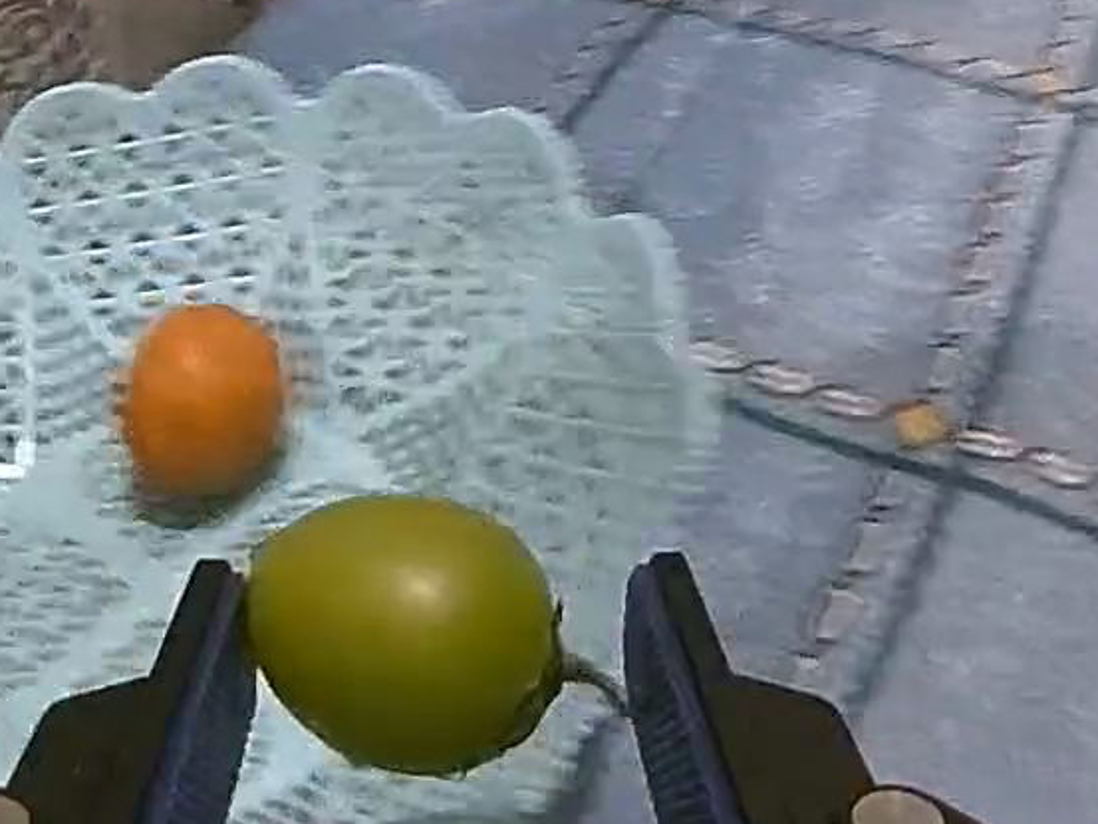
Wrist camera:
### If the two objects were slid sideways until they lined up along the camera's line of sight, which would be blocked from view, the green fruit located at (x=402, y=614) or the yellow-orange oval fruit located at (x=203, y=398)?
the yellow-orange oval fruit

### If the camera turned toward the yellow-orange oval fruit located at (x=203, y=398) and badly overshot, from which edge of the view would the yellow-orange oval fruit located at (x=203, y=398) leave, left or right?
right

### If the camera moved only as far as the green fruit located at (x=402, y=614) is away, would it still fall short of the yellow-orange oval fruit located at (x=203, y=398)?
yes

### Interpolating halfway from the yellow-orange oval fruit located at (x=203, y=398) toward the green fruit located at (x=402, y=614), is the new point to the right or left of where you started?
right

